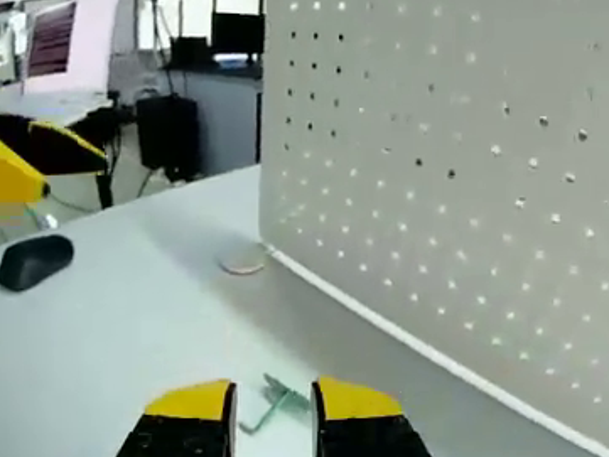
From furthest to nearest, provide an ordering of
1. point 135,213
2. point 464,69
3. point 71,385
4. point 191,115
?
point 191,115 → point 135,213 → point 71,385 → point 464,69

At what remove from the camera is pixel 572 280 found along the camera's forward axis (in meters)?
0.179

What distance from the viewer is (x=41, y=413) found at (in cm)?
18.1

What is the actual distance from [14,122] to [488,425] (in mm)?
361

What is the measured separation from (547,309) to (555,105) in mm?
130

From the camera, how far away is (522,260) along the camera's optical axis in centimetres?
20.3

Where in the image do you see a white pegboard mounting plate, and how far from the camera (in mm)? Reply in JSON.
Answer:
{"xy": [538, 137], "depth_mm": 173}

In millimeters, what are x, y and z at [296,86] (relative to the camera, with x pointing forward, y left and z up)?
(292, 6, 122)

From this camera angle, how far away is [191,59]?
8.391 ft

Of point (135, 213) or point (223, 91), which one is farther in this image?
point (223, 91)

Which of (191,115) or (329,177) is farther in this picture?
(191,115)

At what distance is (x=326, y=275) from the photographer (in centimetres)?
34.3

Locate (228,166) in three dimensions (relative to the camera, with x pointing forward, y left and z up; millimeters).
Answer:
(2468, 535, 442)

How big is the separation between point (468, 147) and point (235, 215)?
32.8cm

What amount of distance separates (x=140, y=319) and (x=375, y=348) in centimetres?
20.6

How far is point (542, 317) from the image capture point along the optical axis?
0.658 feet

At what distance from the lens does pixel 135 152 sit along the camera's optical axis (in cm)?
303.2

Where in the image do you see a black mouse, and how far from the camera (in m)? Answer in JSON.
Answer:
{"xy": [34, 260], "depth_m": 0.299}

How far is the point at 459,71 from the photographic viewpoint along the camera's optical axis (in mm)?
193
